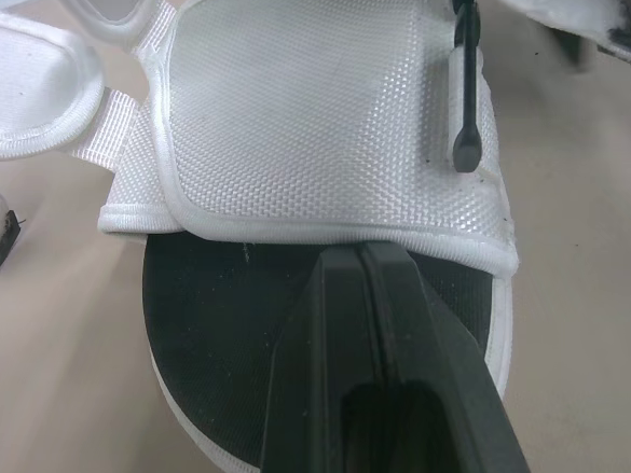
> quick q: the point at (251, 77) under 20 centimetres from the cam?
yes
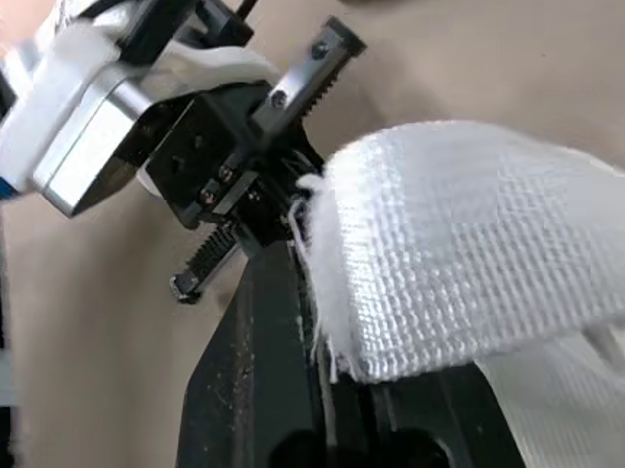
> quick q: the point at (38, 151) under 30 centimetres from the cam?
yes
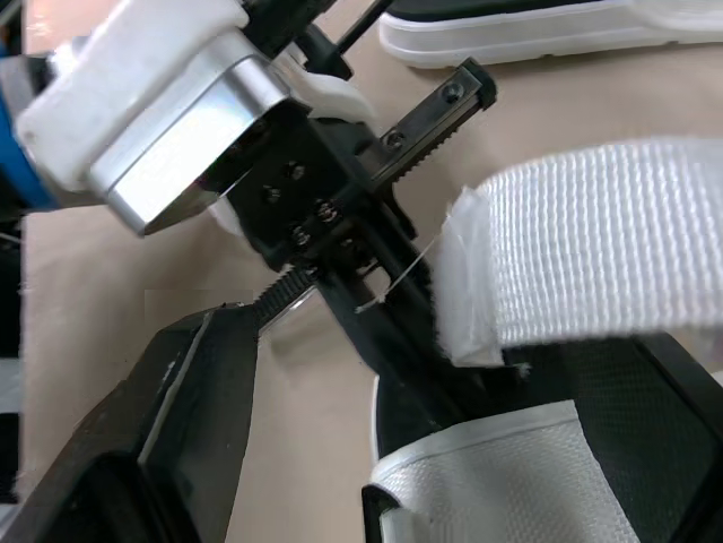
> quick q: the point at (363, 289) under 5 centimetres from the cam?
no
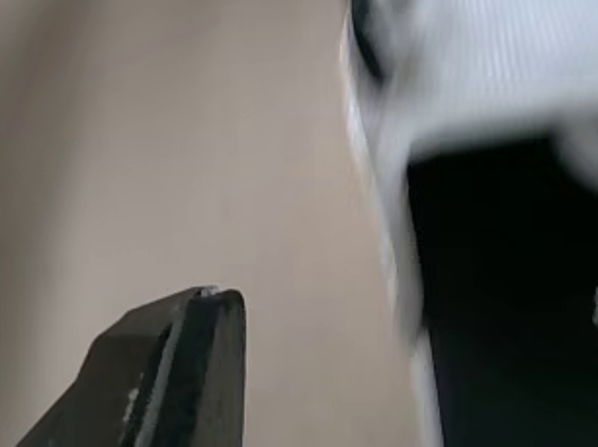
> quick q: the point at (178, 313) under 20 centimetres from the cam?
yes
